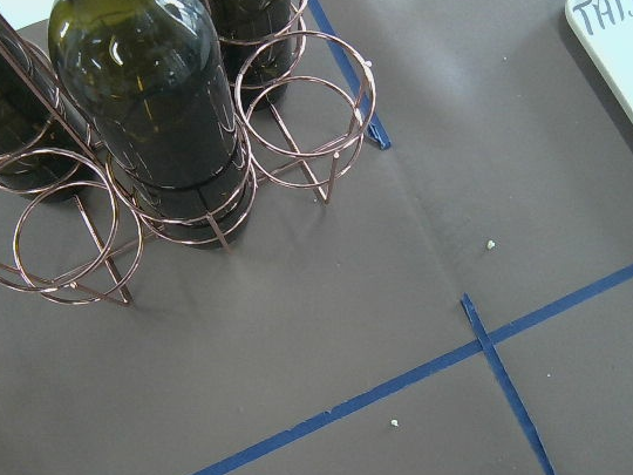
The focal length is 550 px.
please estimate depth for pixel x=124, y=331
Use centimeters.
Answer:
The camera is 41.2 cm from pixel x=124, y=331.
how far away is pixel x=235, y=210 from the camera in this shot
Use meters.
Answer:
Maybe 0.380 m.
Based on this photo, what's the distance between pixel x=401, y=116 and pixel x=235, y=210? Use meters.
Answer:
About 0.178 m, straight-line.
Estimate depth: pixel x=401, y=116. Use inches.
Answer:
That's 18.5 in.
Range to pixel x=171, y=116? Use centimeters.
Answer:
Roughly 25.4 cm from the viewpoint.
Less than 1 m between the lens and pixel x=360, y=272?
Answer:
yes
